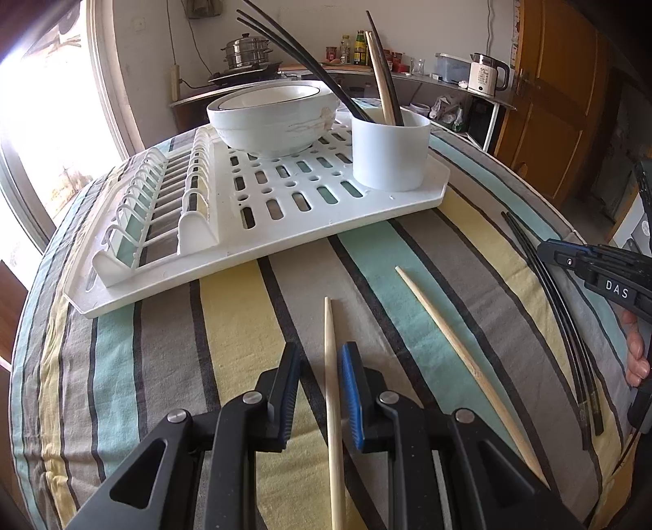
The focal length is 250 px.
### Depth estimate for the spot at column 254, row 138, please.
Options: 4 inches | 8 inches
8 inches

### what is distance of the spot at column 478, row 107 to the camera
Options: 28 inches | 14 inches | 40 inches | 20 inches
40 inches

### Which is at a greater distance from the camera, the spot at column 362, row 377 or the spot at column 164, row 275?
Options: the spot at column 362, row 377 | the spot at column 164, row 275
the spot at column 164, row 275

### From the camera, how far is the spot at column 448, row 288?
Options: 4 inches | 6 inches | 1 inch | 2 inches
6 inches

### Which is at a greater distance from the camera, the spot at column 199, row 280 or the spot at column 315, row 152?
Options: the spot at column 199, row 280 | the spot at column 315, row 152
the spot at column 315, row 152

